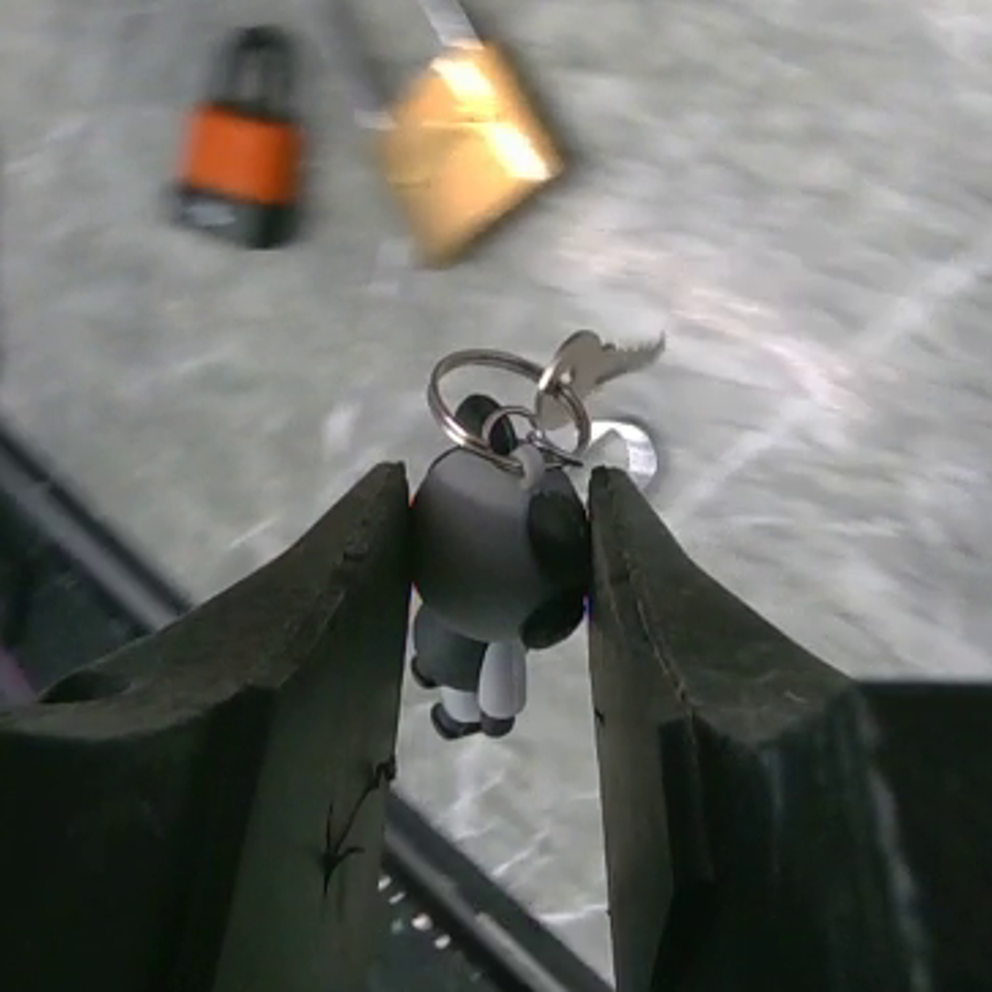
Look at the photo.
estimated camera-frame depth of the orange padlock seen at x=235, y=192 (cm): 36.1
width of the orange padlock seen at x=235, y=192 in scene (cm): 4.0
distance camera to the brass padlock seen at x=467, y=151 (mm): 311
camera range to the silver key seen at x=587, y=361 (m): 0.186
